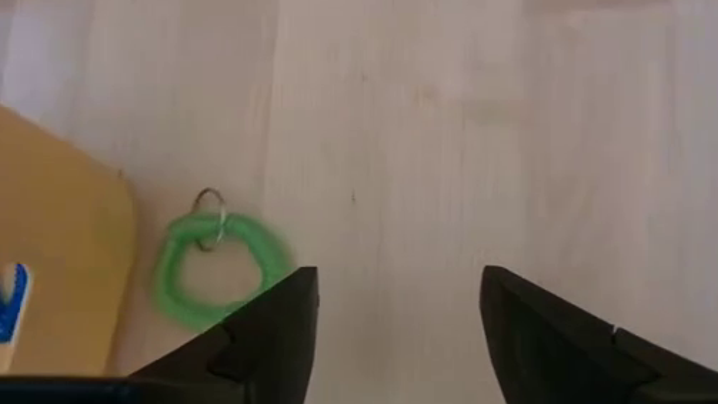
The spot at pixel x=551, y=374 is at a depth of 0.068 m.
From the lens, the spot at pixel x=603, y=239 is about 0.162 m away.
The spot at pixel x=53, y=360 appears at a camera distance of 0.147 m.
Taking depth into account, the spot at pixel x=595, y=112 and the spot at pixel x=603, y=239 are 0.046 m apart.
Measured from the camera, the spot at pixel x=705, y=223 is 0.157 m away.
